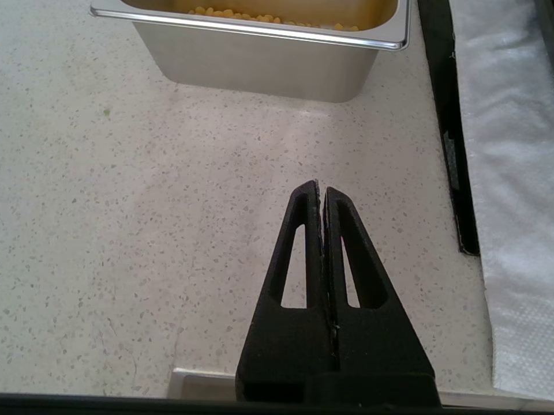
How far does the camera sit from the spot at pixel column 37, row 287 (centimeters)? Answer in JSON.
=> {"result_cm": 26.9}
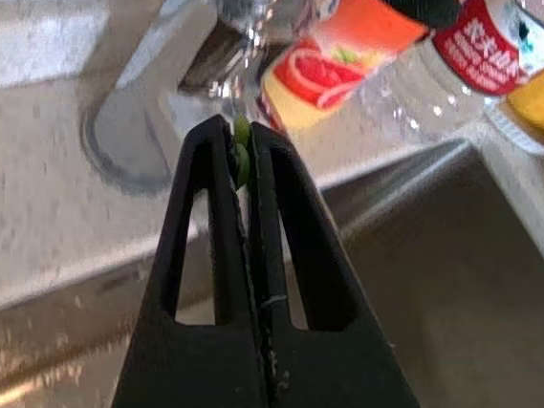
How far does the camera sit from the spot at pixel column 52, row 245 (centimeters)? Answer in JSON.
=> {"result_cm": 23.0}
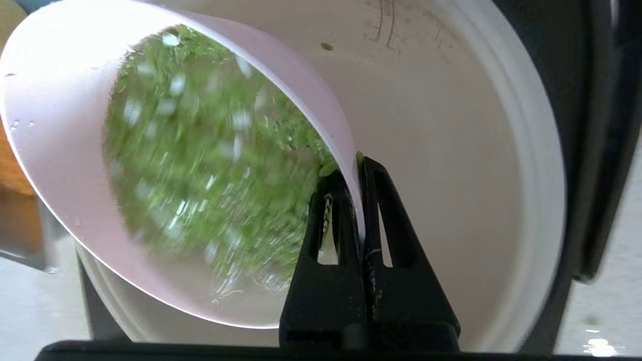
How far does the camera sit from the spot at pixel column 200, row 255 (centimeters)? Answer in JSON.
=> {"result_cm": 17.6}
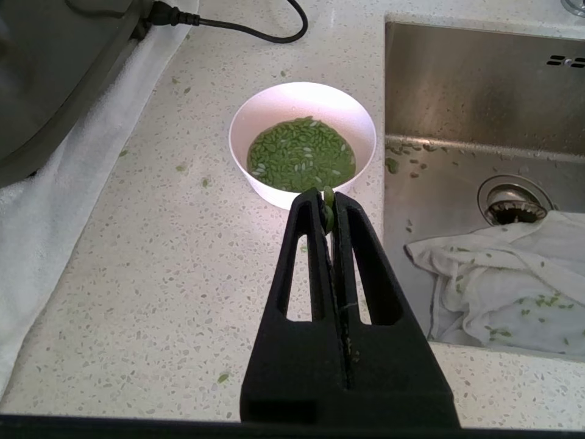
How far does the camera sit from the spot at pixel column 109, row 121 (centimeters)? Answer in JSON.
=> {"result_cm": 40.7}
